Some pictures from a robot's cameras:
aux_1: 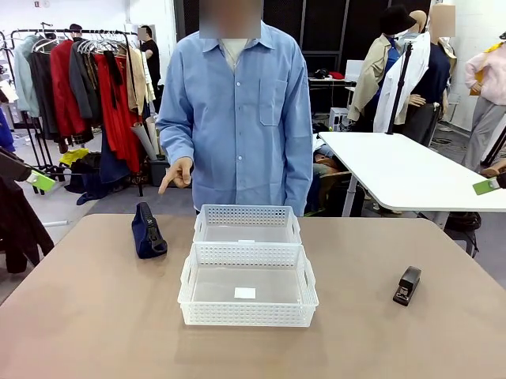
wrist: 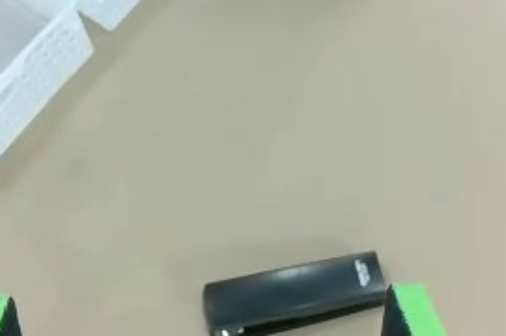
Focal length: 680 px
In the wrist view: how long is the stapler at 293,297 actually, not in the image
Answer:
11.3 centimeters
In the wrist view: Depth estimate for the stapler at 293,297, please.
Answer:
40.2 centimeters
